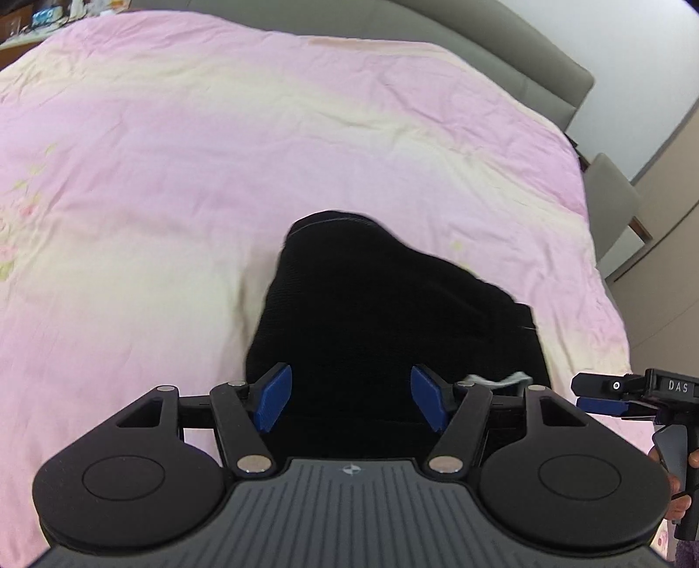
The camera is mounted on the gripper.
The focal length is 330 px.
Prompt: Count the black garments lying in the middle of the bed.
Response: One

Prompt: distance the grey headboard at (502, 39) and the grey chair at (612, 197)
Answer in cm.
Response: Straight line: 76.2 centimeters.

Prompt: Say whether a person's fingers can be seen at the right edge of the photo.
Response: Yes, they can.

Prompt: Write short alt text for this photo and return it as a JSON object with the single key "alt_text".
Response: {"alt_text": "A black garment lying on a bed with a pastel pink and yellow cover, seen past a black gripper with blue pads."}

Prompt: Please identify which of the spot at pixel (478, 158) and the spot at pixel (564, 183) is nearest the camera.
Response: The spot at pixel (478, 158) is nearer the lens.

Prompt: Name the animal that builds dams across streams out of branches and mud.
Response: The beaver

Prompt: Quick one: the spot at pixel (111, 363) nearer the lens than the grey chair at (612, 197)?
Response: yes

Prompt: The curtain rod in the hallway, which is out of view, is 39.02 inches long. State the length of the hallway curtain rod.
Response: The hallway curtain rod is 39.02 inches long.

